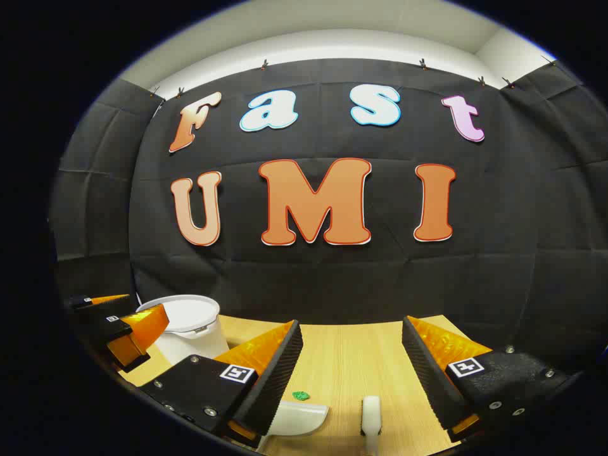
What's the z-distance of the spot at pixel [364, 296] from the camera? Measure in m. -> 0.622 m.
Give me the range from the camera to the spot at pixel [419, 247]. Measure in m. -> 0.583 m.
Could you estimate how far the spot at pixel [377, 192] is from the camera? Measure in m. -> 0.591 m.
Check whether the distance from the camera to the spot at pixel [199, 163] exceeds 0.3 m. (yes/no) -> Yes.
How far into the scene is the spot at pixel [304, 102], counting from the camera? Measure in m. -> 0.605 m.
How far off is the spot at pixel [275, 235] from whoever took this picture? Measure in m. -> 0.646 m.
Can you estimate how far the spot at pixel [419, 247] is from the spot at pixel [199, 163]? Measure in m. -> 0.869 m.
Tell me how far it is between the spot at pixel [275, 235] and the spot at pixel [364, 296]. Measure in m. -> 0.372 m.
